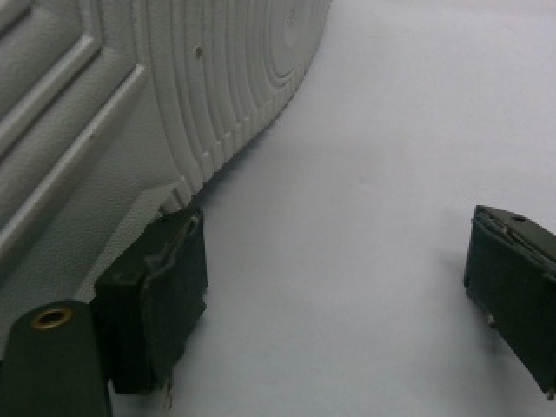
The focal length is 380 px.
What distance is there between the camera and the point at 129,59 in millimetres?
69

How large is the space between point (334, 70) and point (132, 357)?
0.433ft

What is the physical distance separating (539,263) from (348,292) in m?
0.049

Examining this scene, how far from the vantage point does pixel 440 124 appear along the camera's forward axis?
5.32 inches

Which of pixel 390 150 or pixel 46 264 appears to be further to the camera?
pixel 390 150

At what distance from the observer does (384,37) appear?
166 millimetres

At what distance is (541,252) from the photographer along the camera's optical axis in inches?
2.59

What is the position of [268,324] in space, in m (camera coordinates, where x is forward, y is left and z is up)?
(0.100, 0.002, -0.031)

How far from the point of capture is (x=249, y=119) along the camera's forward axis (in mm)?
117

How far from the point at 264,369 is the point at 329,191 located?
0.057 meters

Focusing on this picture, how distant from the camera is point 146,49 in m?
0.072

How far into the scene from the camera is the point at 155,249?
70 millimetres

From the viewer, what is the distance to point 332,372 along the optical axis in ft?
0.304

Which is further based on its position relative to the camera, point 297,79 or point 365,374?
point 297,79

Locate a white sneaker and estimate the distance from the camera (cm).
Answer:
(110,112), 6.9 cm

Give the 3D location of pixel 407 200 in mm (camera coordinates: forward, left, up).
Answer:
(118, -41, 3)

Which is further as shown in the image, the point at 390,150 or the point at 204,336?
the point at 390,150

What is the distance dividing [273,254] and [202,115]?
4.4 centimetres
